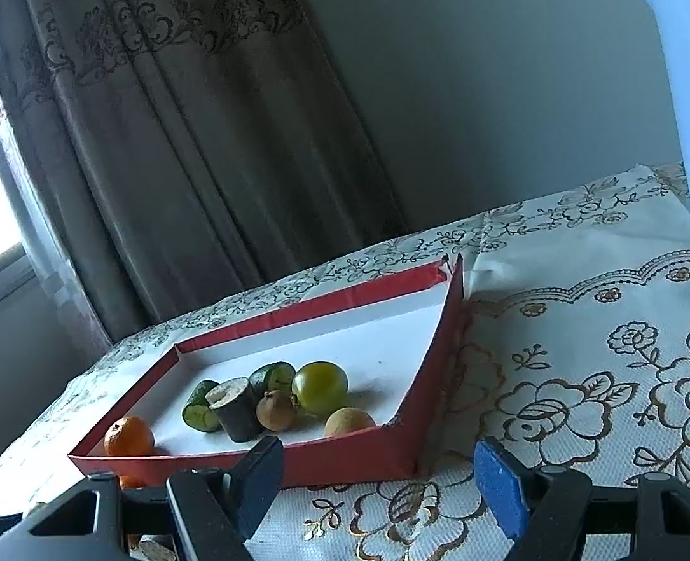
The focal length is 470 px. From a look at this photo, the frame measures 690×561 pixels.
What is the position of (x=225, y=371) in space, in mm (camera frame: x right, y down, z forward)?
(-116, 86, 442)

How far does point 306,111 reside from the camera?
120.9 centimetres

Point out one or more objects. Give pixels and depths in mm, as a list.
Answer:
- tray (346, 456): 215 mm
- floral tablecloth (671, 392): 179 mm

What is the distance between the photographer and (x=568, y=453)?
181 millimetres

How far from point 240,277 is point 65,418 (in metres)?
0.53

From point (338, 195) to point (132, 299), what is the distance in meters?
0.61

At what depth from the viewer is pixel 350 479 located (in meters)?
0.22

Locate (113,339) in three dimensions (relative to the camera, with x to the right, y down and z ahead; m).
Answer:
(-0.457, 0.105, 0.854)

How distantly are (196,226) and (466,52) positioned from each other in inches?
28.64

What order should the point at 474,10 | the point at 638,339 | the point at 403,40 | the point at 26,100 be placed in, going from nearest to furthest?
the point at 638,339, the point at 26,100, the point at 474,10, the point at 403,40

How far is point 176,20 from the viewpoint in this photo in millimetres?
921

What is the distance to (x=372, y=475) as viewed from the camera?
8.55 inches

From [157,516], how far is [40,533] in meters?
0.03

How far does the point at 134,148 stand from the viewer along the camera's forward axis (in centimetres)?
89.3

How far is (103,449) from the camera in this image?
371mm

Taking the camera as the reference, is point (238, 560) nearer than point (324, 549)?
Yes

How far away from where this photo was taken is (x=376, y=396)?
0.29m

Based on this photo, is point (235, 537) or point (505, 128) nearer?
point (235, 537)
